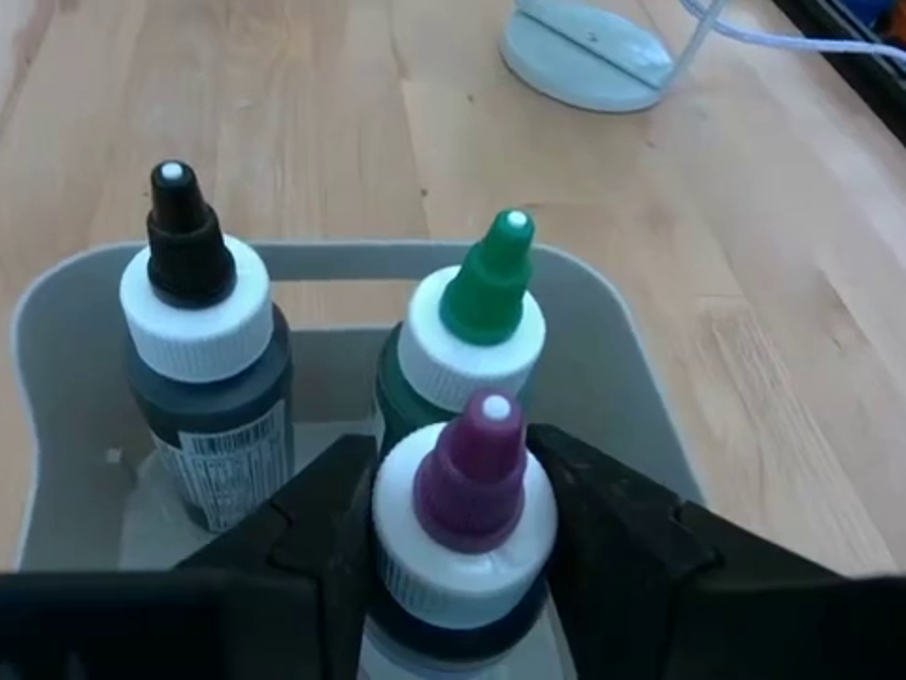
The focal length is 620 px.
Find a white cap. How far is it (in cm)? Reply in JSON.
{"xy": [204, 342], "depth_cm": 11.0}
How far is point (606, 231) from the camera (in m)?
0.284
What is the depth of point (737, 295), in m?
0.270
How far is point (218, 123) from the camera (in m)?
0.294
